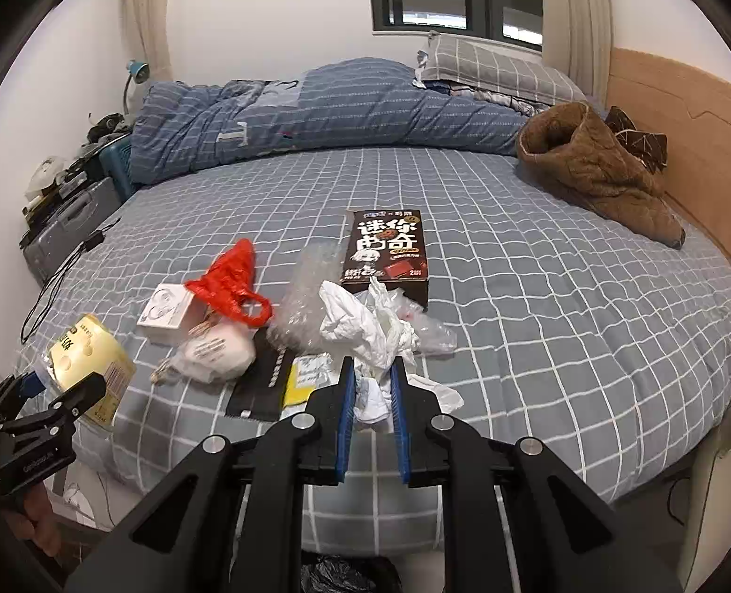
How much further from the lens than the crumpled white tissue at pixel [363, 323] is the small white box at pixel [165, 310], in meters? Digits only.
=> 0.166
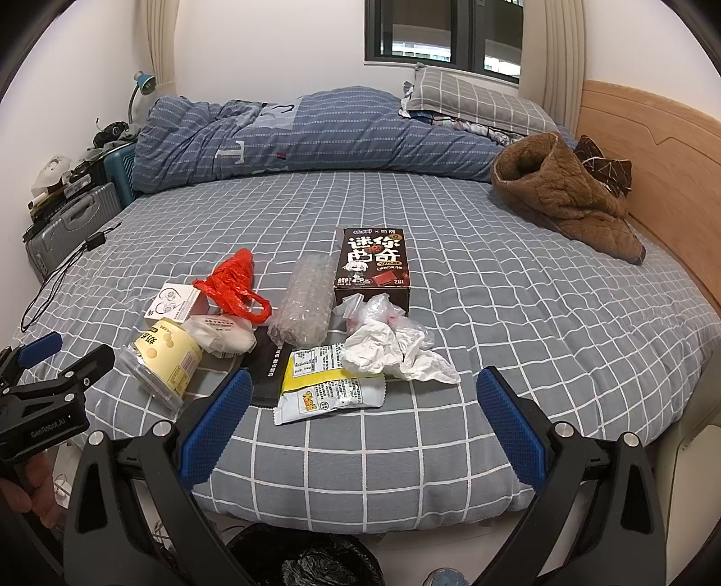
How much further from the lens than the dark snack box at pixel [372, 264] is the surface at [468, 232], in meters? Digits only.
=> 0.194
